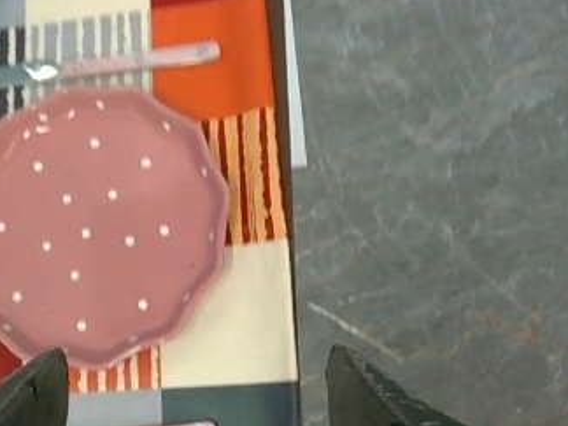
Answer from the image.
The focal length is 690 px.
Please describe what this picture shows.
A pink plate with white dots and a utensil with a pink handle rest on a multicoloured patterned mat beside a grey, marbled surface, with dark gripper fingers visible at the bottom edge.
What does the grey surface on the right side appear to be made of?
Stone or a stone-like material.
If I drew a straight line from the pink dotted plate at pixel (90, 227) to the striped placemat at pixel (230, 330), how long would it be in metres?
0.120 m
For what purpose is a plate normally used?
A plate is normally used for serving and holding food.
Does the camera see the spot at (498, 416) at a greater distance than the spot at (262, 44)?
No
